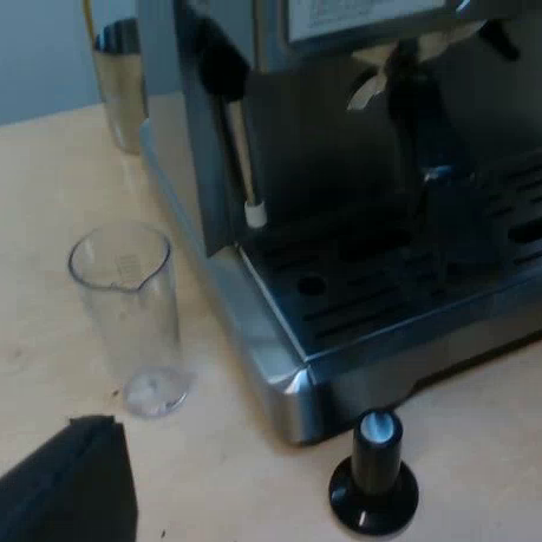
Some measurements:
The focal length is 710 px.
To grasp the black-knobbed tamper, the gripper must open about 4.3 cm.
